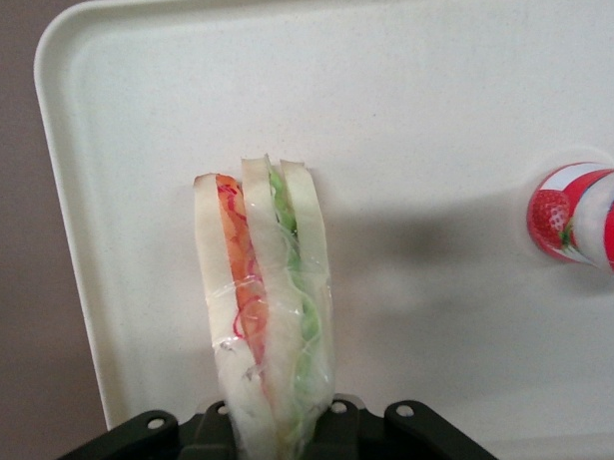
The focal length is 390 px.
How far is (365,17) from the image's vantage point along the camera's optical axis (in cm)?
18.3

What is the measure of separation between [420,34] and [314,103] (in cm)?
5.9

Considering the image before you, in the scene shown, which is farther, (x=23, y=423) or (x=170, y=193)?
(x=23, y=423)

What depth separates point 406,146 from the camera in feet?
0.63

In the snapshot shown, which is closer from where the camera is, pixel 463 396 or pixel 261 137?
pixel 261 137

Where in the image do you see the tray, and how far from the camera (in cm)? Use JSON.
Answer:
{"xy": [413, 120], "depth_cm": 19.0}

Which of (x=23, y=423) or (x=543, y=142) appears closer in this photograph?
(x=543, y=142)

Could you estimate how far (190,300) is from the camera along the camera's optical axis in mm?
206

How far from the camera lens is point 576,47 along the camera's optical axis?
0.605ft

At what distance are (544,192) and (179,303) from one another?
0.19m

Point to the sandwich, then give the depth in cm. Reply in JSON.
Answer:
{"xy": [269, 289], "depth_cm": 13.9}

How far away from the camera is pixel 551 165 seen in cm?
19.4

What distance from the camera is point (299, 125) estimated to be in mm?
191

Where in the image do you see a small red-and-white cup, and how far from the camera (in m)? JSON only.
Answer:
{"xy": [575, 213], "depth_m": 0.161}

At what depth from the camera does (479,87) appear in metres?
0.19

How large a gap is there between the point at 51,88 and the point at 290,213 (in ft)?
0.43

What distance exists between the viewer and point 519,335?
0.21m

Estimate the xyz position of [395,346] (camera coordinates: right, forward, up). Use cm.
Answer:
(4.8, 21.0, -6.4)

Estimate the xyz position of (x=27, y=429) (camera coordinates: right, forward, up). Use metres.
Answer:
(-0.162, 0.222, -0.116)

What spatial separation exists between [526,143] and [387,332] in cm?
12.0
